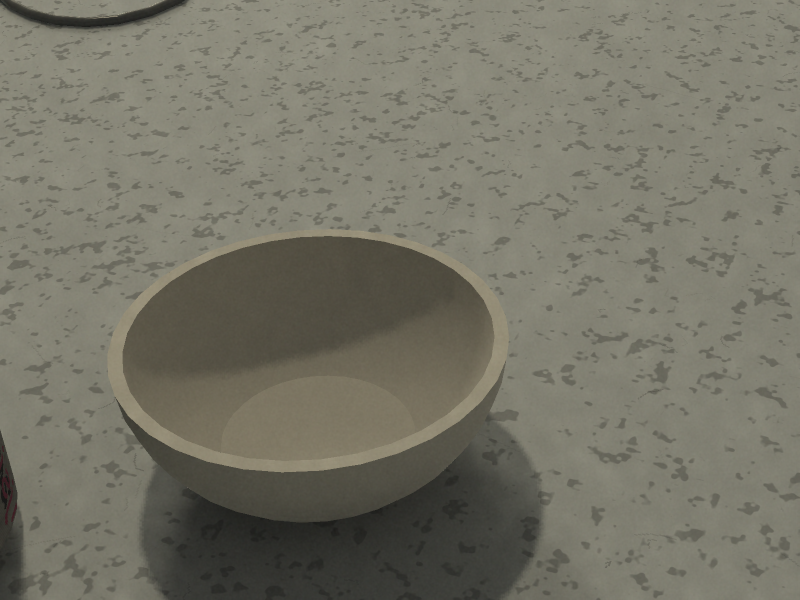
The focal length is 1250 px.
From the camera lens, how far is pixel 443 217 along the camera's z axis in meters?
0.355

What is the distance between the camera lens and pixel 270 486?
22.8cm

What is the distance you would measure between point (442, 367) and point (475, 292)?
21mm

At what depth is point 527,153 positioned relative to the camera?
1.260 feet

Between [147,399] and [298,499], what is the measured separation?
0.050m

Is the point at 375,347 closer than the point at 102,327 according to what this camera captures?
Yes

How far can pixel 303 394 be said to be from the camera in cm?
28.6

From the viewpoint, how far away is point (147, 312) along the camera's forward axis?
270 millimetres

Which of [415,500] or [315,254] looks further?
[315,254]

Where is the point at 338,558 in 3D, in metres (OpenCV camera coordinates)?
(-0.012, 0.052, 0.250)

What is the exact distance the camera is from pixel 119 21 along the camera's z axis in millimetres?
476

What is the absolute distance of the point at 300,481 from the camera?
0.743ft

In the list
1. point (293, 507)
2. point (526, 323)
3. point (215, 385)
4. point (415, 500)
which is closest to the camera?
point (293, 507)

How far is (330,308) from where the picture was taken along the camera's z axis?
294 mm

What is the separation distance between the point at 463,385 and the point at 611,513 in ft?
0.136

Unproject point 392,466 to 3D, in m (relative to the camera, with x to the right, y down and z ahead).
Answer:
(-0.001, 0.031, 0.230)

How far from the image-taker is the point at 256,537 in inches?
10.05

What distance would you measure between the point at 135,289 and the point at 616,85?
7.19 inches

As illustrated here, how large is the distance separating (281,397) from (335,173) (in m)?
0.111

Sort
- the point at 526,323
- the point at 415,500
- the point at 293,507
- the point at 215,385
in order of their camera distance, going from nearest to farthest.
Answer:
the point at 293,507 < the point at 415,500 < the point at 215,385 < the point at 526,323

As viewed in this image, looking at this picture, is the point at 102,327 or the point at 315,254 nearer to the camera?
the point at 315,254

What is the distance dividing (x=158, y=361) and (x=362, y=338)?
4.8 cm

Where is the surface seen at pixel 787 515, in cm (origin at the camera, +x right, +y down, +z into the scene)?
(7.9, 4.4, 25.6)
